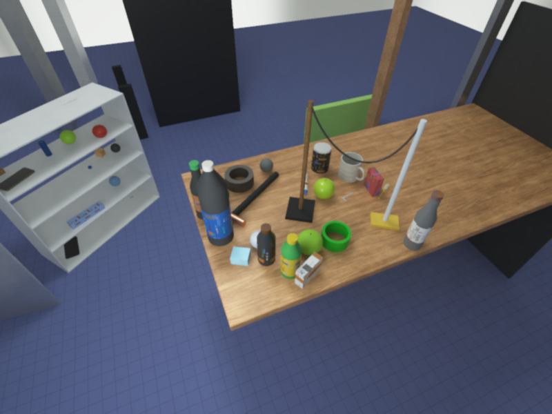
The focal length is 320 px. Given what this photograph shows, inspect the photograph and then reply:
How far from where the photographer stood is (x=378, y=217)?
1121 mm

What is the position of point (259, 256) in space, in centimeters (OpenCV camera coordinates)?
(-5.0, 15.1, 97.0)

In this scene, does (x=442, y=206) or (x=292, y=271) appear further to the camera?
(x=442, y=206)

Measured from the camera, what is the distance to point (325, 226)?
104.7cm

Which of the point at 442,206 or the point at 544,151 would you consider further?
the point at 544,151

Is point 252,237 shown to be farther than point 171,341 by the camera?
No

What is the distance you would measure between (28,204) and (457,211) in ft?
6.648

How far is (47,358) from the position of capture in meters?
1.504

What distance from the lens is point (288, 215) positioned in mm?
1124

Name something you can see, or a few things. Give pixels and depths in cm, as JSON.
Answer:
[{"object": "bottle", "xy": [290, 257], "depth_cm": 88.1}, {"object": "ball", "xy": [266, 165], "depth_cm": 126.9}, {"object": "hammer", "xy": [251, 199], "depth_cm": 117.0}]

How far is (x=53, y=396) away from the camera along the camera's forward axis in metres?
1.395

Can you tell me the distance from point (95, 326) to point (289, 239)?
1.324 metres

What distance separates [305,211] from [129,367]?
1132mm

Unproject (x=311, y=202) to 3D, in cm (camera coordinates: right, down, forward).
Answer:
(13.1, -1.7, 117.1)

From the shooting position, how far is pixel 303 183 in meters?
1.054

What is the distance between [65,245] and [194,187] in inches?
55.68

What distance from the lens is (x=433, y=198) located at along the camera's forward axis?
0.897m

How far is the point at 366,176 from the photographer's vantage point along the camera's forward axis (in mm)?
1223
